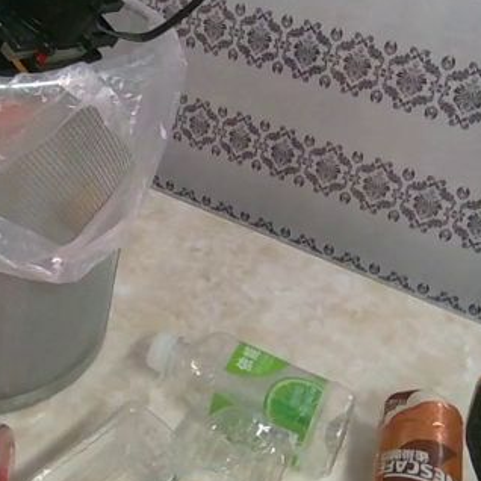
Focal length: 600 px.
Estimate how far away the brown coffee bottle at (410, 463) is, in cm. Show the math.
Physical size ≈ 5.5 cm
Edges: (378, 463), (462, 465)
Apparent size = √((462 − 378)² + (465 − 463)²) = 84 px
Depth = focal length × physical size ÷ apparent size = 600 × 5.5 ÷ 84 = 39.3 cm
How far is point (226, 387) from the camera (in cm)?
44.2
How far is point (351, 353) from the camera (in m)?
0.554
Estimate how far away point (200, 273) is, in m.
0.635
